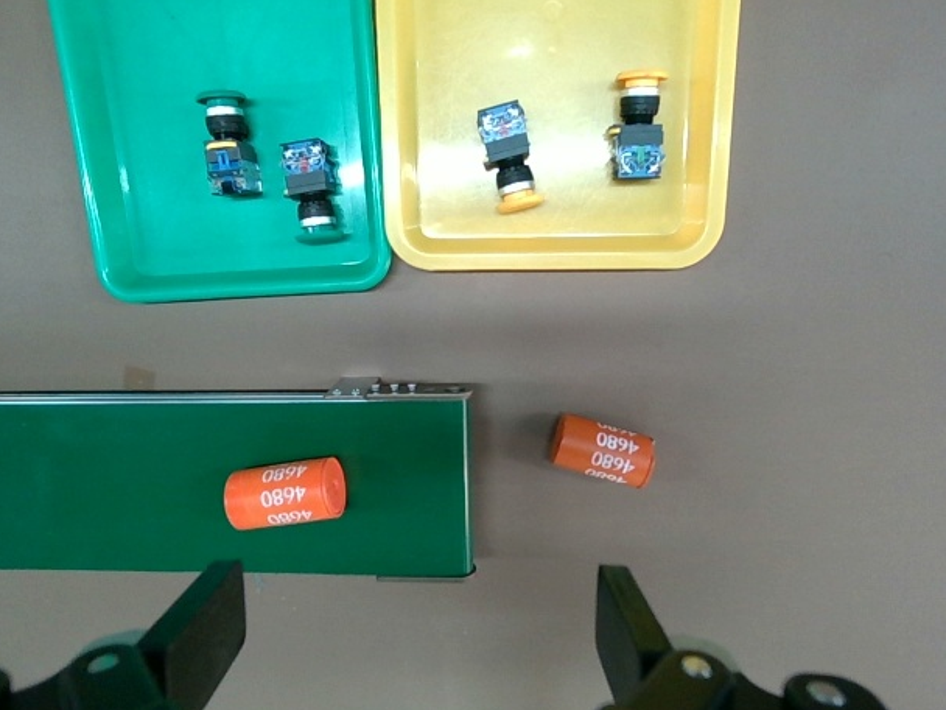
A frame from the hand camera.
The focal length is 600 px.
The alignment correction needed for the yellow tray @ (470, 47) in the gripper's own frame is 18 mm to the right and 270 mm up.
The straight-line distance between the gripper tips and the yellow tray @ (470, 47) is 437 mm.
